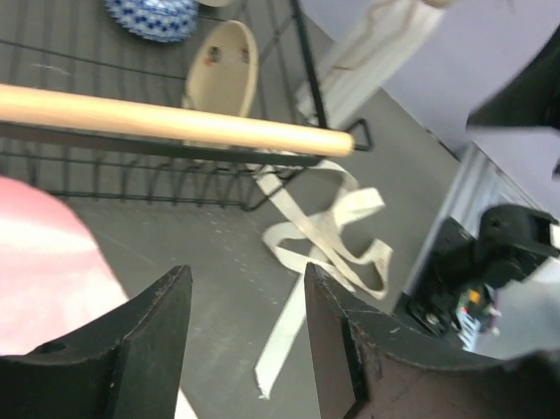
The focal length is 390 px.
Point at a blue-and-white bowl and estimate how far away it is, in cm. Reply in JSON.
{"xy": [160, 12], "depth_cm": 46.5}
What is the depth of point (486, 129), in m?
0.316
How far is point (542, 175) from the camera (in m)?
0.709
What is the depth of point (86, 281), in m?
0.368
